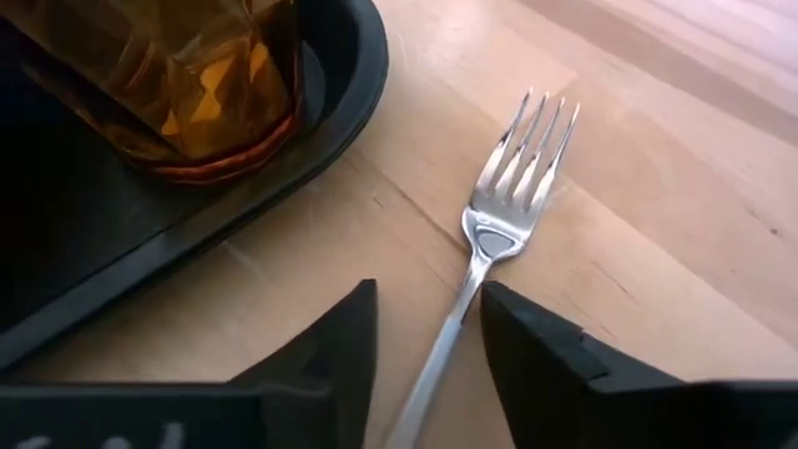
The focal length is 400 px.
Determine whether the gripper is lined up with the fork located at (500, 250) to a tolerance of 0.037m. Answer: Yep.
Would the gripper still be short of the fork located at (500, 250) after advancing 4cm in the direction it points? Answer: Nope.
